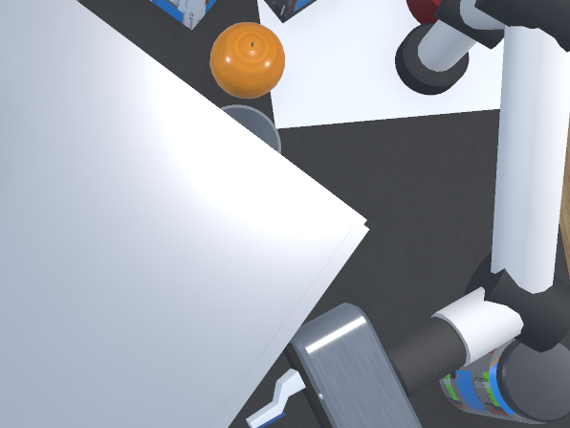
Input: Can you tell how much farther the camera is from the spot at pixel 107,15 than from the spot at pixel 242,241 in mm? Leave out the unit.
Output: 430
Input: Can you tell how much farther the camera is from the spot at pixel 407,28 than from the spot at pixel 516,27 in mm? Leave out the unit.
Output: 377
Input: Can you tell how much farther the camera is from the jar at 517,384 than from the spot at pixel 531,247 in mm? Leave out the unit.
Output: 102
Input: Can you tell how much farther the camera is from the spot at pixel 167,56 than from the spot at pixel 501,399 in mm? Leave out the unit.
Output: 147
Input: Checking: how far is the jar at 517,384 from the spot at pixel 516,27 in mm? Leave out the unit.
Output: 322
